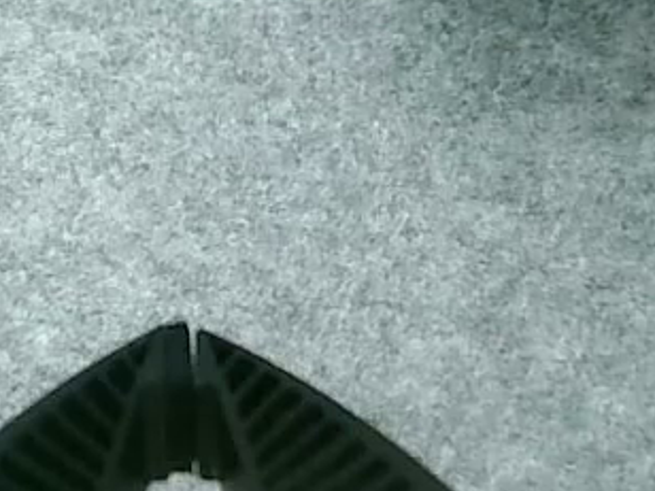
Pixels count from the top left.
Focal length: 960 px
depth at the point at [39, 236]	23 cm
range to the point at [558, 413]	24 cm
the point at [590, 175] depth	22 cm
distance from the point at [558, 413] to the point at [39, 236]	13 cm
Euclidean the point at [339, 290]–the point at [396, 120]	4 cm
